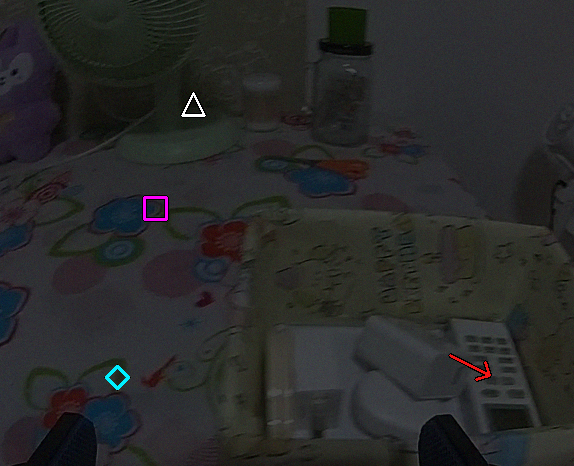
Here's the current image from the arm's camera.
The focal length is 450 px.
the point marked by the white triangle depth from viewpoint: 27.0 in
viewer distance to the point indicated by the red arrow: 9.7 in
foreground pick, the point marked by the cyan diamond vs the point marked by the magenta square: The point marked by the cyan diamond
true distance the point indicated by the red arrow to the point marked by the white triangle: 23.3 in
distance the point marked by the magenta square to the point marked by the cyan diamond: 8.8 in
